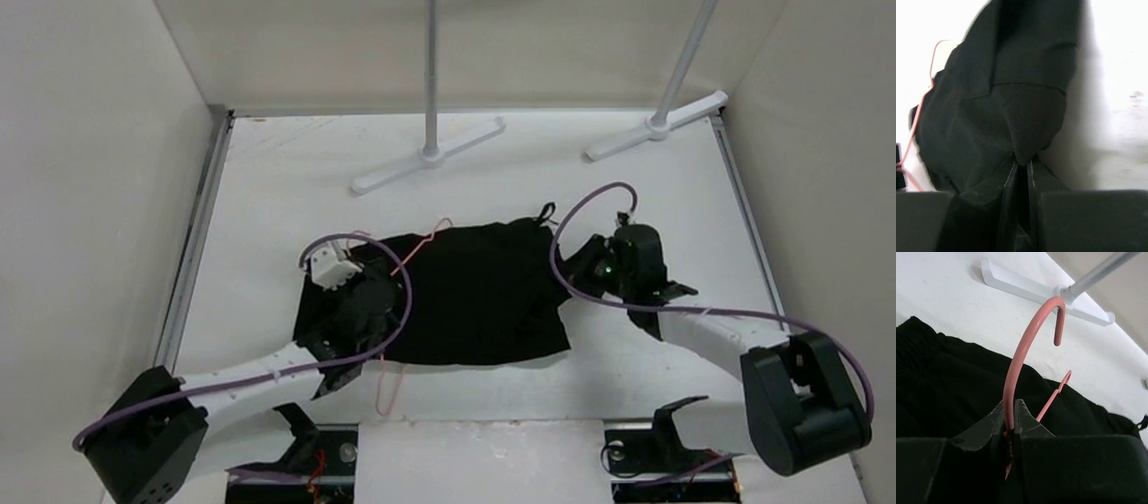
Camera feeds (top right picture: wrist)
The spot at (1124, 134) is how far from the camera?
6.0 in
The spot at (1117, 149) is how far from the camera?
6.3 in
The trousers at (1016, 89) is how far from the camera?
5.8 in
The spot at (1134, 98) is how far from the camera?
5.6 in
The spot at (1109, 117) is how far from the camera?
6.3 in
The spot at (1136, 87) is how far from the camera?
5.5 in
